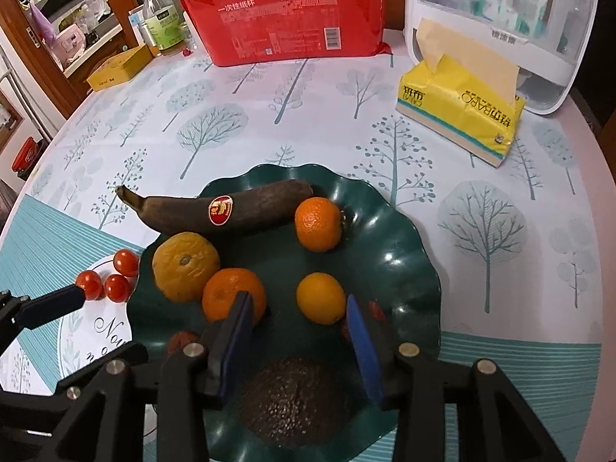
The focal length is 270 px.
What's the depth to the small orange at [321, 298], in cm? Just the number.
16.7
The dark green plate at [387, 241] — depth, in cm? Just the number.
19.4
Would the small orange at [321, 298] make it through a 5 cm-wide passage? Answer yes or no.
Yes.
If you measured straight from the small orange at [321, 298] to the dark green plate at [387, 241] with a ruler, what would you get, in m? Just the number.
0.068
